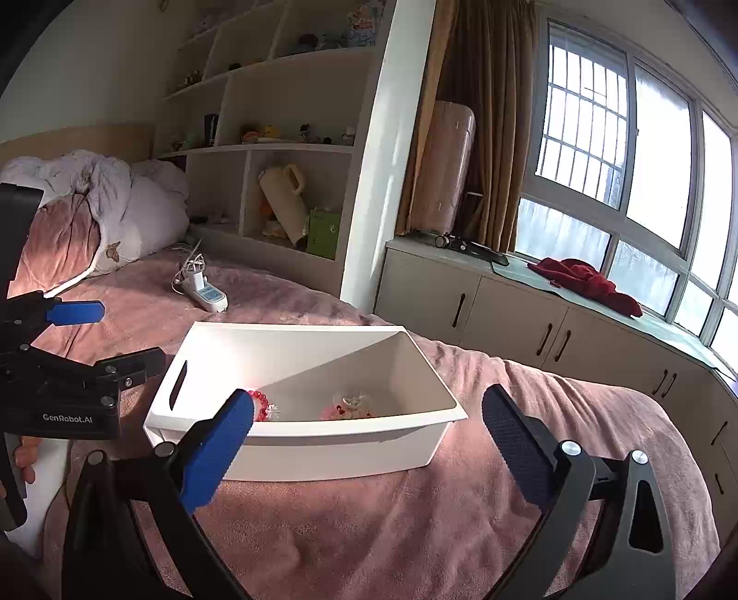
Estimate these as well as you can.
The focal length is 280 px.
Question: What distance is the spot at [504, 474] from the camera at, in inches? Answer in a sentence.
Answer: The camera is separated from the spot at [504, 474] by 11 in.

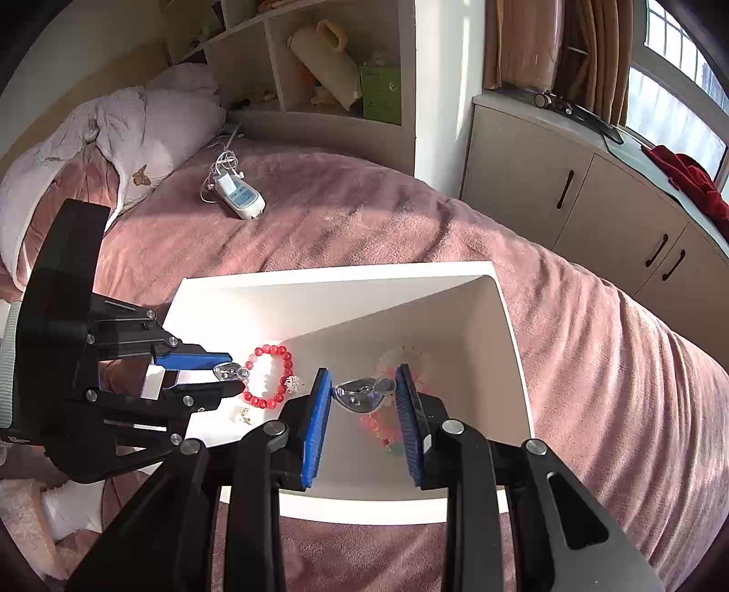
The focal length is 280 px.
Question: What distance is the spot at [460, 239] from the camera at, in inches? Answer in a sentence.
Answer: The camera is separated from the spot at [460, 239] by 14 in.

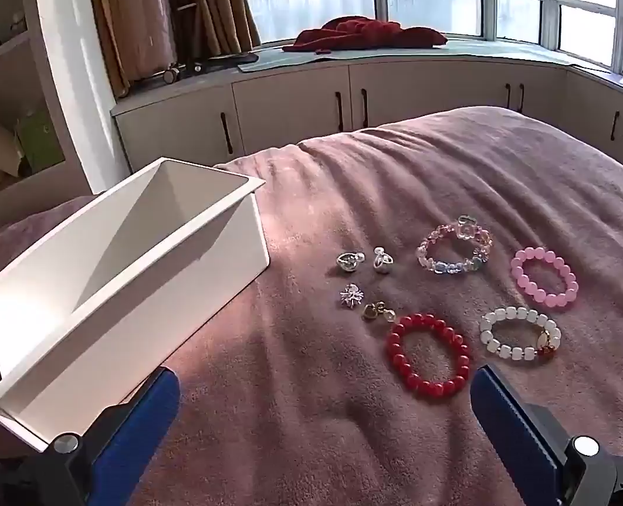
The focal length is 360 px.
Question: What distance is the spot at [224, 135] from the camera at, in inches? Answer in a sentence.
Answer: The camera is separated from the spot at [224, 135] by 40 in.

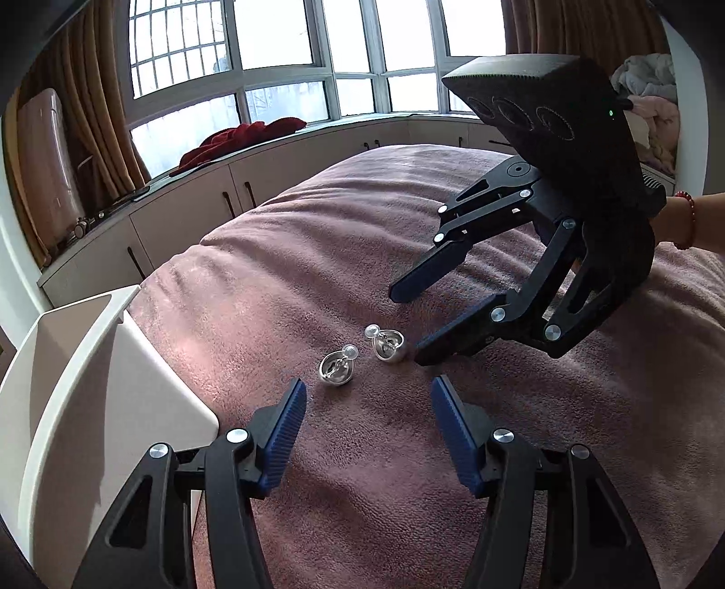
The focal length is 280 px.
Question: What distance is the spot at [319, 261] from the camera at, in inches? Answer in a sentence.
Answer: The camera is separated from the spot at [319, 261] by 9 in.

